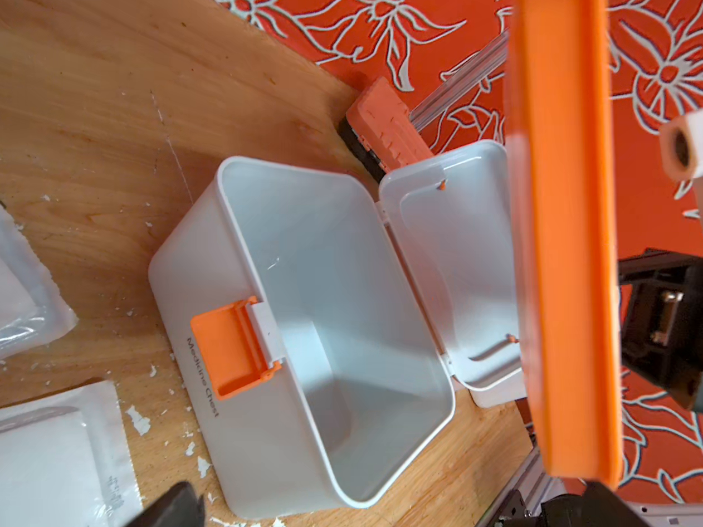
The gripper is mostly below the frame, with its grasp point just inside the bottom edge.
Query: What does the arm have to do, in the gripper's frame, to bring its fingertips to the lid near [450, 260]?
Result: right: 61 mm, then down: 63 mm, then forward: 297 mm
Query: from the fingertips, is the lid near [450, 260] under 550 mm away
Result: yes
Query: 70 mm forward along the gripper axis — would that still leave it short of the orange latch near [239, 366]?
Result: yes
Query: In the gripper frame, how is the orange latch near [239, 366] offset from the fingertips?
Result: left: 85 mm, then down: 42 mm, then forward: 105 mm
